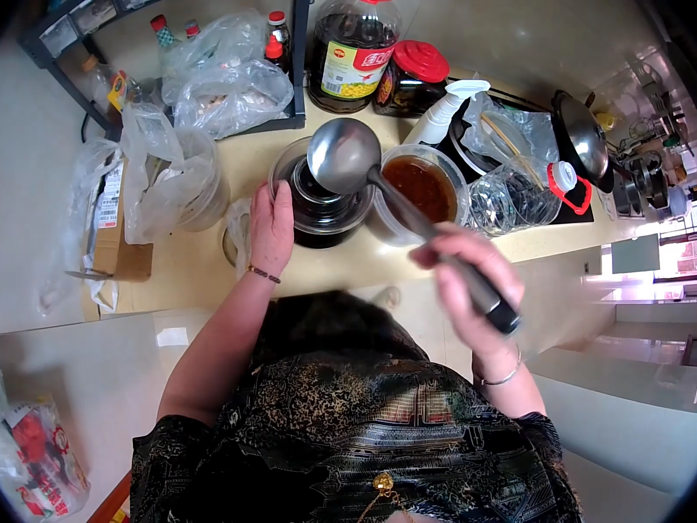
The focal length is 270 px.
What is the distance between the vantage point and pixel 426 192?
46.9cm

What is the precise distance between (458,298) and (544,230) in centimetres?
72.9

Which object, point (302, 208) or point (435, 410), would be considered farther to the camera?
point (302, 208)

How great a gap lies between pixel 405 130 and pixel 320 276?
401 millimetres

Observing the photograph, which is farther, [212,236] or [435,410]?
[212,236]

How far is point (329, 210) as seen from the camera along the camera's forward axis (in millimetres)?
369

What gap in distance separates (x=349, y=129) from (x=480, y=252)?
0.657ft

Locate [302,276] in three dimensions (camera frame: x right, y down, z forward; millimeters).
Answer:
(-87, 29, 511)

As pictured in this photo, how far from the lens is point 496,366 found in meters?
0.225

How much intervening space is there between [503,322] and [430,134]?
0.445 meters

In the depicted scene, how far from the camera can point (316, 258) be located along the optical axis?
0.523 meters

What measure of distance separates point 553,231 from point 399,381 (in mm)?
790

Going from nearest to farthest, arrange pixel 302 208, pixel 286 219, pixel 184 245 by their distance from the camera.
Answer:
pixel 286 219
pixel 302 208
pixel 184 245

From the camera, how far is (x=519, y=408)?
0.242 meters

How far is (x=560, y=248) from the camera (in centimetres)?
67.0

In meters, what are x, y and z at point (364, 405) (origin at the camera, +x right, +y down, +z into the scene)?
(0.014, 0.124, 0.208)

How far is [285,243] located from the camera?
31.9 centimetres

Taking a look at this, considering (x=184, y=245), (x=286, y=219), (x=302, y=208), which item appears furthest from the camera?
(x=184, y=245)

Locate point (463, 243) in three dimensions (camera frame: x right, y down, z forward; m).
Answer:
(0.082, -0.013, 0.180)

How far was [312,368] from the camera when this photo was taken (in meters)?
0.233

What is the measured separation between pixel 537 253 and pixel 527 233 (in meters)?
0.065

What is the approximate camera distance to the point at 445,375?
0.802 feet

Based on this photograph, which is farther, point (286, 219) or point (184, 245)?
point (184, 245)
